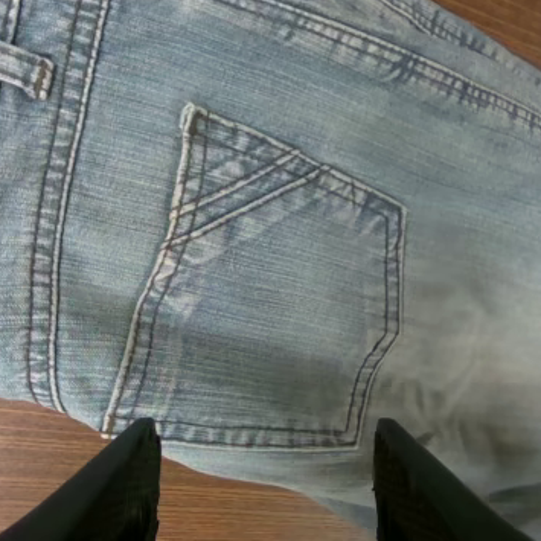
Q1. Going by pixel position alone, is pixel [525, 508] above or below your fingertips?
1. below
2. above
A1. 1

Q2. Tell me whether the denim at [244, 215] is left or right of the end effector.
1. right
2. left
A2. 2

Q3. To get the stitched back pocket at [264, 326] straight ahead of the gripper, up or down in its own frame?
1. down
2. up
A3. 1

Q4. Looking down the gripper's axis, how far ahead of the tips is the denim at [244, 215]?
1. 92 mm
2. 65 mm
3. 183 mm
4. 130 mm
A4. 4

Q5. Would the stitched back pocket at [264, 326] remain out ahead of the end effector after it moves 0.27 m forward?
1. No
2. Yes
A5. 1

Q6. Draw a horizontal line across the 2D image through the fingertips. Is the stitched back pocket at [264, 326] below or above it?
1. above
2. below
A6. 1

